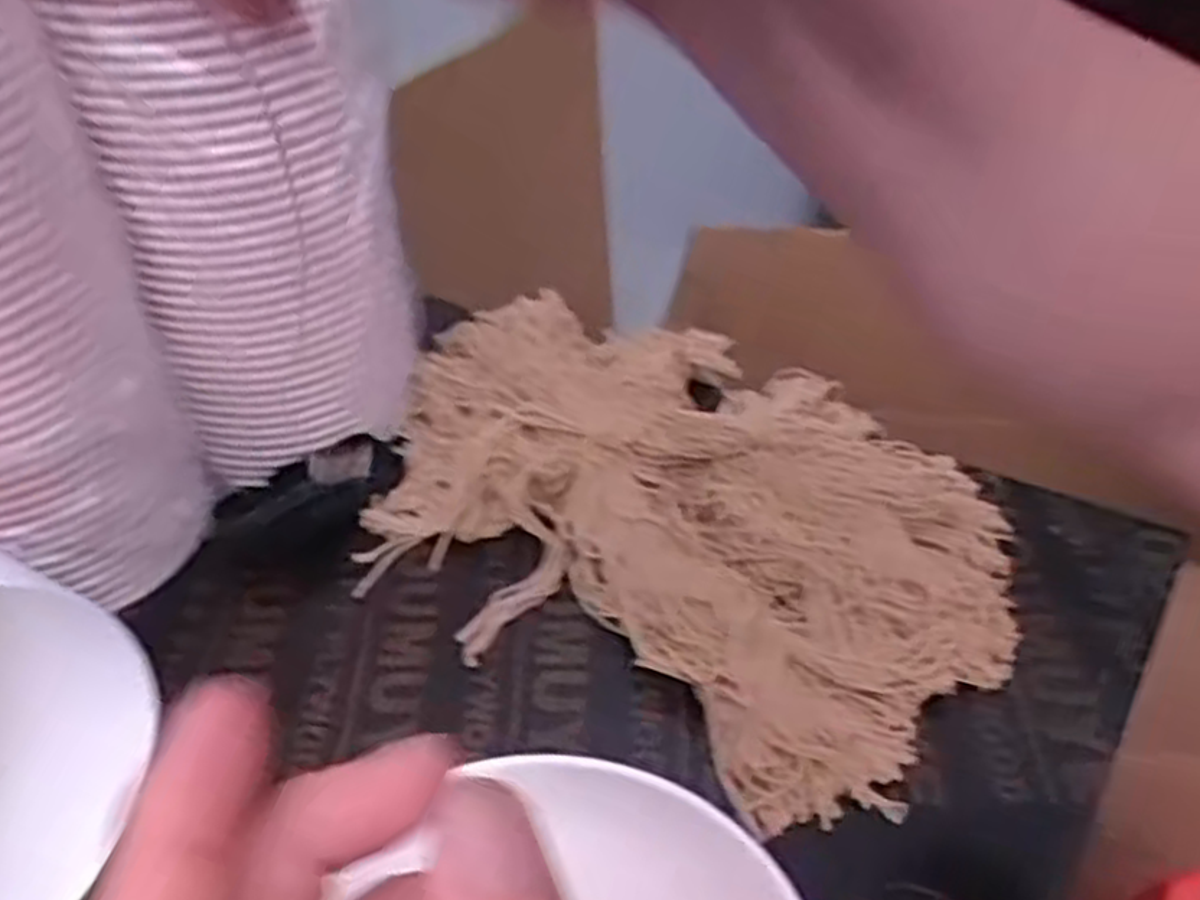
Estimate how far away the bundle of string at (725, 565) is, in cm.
60.1
